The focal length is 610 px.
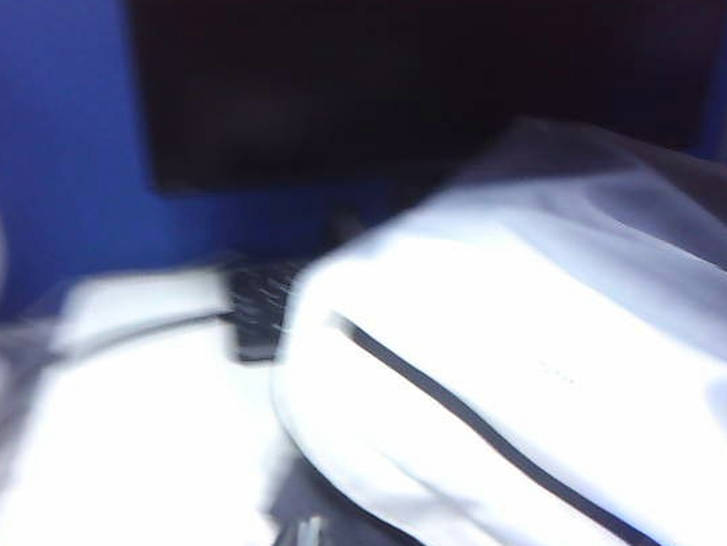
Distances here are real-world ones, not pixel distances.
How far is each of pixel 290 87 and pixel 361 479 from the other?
39.5 centimetres

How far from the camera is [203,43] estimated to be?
0.540 m

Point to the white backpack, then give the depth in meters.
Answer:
[530, 405], 0.293 meters

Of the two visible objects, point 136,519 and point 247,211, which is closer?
point 136,519

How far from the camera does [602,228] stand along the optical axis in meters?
0.409

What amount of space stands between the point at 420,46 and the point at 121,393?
417 millimetres

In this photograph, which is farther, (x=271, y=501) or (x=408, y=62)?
(x=408, y=62)

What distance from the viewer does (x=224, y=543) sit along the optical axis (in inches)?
14.25

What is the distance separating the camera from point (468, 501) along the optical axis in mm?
284

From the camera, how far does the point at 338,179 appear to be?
627mm

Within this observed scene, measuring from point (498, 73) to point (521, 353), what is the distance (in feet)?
1.302

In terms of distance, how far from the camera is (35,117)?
629 millimetres

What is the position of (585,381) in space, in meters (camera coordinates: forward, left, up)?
(0.308, -0.113, -0.055)

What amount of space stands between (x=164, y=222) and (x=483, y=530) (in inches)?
21.50

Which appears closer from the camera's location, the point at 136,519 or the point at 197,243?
the point at 136,519

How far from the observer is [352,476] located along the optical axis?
302 mm

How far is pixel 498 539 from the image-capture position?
0.923 ft

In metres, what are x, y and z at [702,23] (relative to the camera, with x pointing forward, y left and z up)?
(0.660, -0.364, 0.268)
